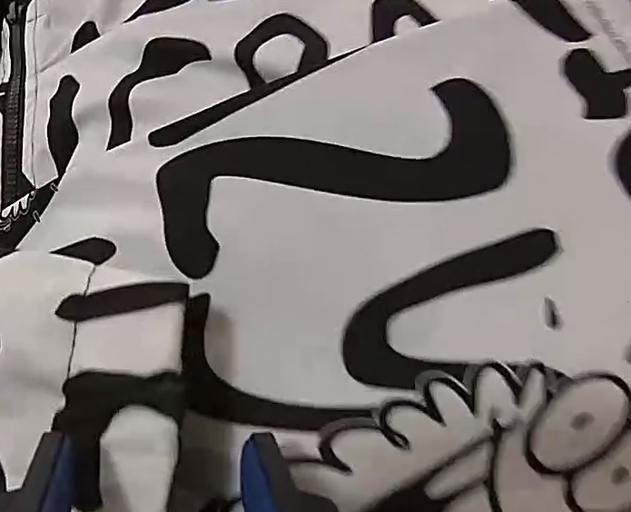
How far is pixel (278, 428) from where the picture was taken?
Maybe 0.130 m.
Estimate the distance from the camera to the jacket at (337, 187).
That's 0.160 m.
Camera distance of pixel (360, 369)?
It's about 0.136 m away.
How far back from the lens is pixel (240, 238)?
Pixel (240, 238) sits about 0.158 m away.
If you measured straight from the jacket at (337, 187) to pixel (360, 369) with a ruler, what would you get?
Just about 0.053 m.
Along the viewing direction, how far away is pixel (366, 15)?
Estimated at 0.202 m.
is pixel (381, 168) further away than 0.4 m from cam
No
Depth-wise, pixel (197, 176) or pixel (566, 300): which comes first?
Pixel (566, 300) sits closer.
